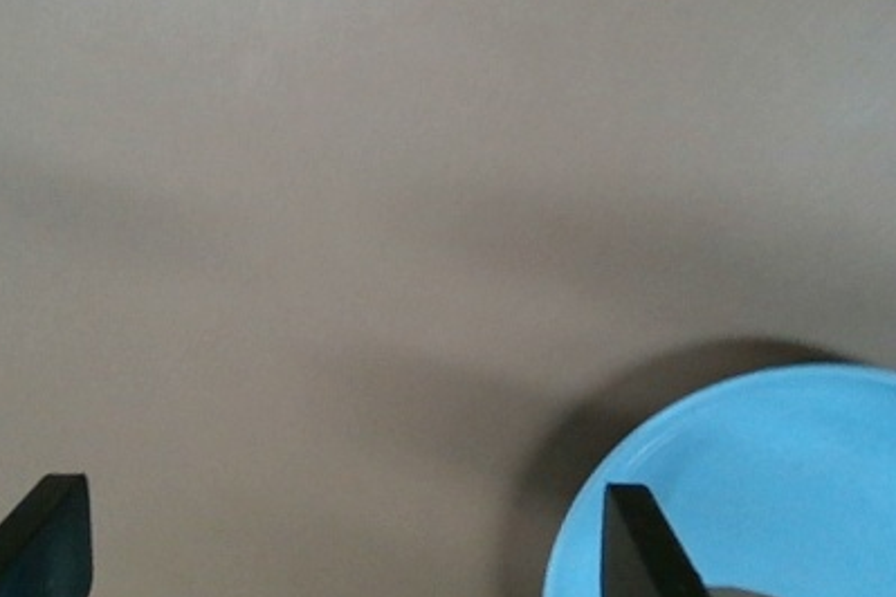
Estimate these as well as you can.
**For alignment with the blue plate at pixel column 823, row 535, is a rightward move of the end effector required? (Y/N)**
Y.

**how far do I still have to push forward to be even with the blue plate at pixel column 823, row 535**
6.7 in.

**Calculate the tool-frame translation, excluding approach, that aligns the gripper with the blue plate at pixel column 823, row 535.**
Right 7.0 in, then down 3.5 in.

